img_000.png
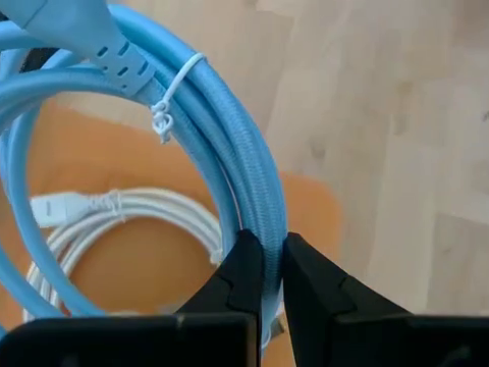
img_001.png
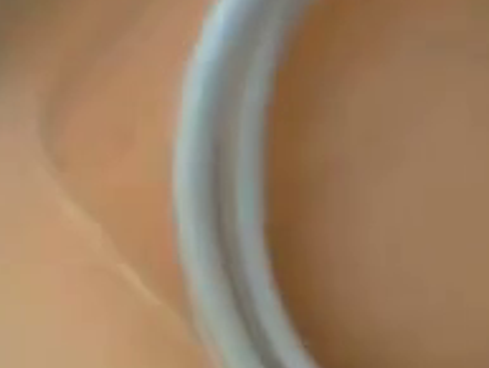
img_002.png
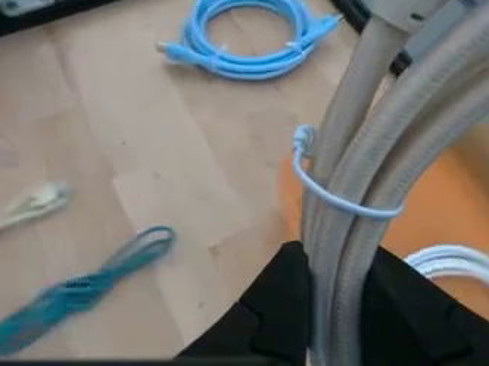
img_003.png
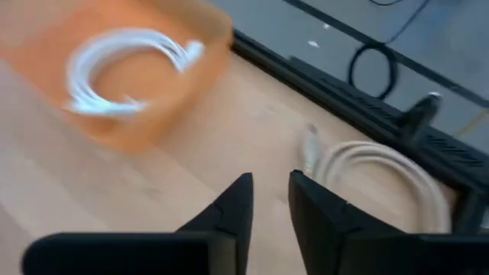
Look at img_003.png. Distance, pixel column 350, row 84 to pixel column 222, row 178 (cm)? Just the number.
127.3
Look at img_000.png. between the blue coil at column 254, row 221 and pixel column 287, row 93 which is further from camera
pixel column 287, row 93
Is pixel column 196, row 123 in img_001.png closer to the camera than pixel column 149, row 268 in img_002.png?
Yes.
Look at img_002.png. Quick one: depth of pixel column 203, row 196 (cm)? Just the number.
42.7
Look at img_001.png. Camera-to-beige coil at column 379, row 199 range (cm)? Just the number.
15.7
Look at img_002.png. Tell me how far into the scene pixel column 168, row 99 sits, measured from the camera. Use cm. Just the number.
47.9
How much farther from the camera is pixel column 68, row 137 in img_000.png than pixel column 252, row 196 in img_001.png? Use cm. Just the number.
6.9
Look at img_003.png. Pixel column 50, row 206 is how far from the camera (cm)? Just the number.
25.1
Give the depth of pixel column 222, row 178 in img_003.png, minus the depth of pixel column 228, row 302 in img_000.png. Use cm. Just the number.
20.6
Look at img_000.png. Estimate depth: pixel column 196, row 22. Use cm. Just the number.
24.3
